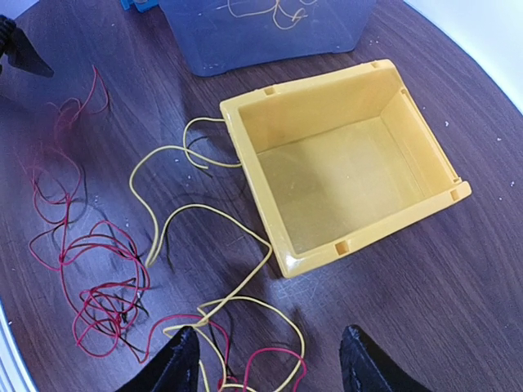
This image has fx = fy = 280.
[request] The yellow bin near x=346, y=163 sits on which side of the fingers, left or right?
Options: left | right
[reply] right
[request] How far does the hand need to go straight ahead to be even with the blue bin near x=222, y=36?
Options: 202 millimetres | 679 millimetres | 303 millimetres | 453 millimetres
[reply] 202 millimetres
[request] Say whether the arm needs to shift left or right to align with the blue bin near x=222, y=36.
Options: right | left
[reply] left
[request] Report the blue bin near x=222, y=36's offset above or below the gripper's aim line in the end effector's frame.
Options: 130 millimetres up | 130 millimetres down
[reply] 130 millimetres up
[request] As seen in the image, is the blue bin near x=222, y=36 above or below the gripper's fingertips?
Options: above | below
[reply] above
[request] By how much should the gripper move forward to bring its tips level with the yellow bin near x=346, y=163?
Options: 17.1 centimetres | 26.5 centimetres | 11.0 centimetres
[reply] 17.1 centimetres
